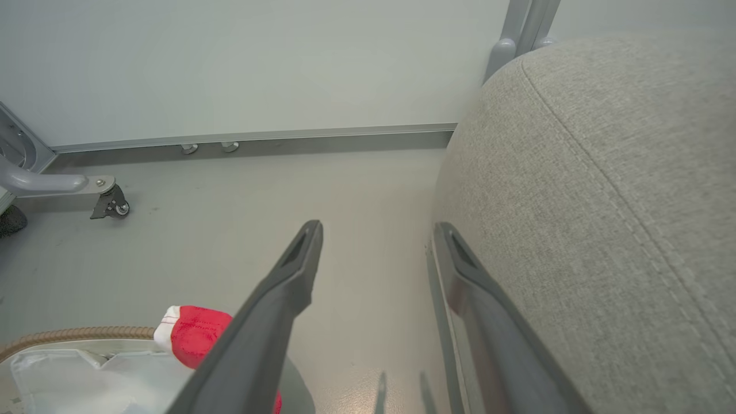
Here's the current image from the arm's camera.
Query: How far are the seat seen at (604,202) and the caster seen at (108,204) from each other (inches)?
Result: 28.3
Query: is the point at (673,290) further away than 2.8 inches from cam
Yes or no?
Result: yes
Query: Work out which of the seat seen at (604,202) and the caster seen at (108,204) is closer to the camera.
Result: seat
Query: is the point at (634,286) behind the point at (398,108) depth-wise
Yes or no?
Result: no
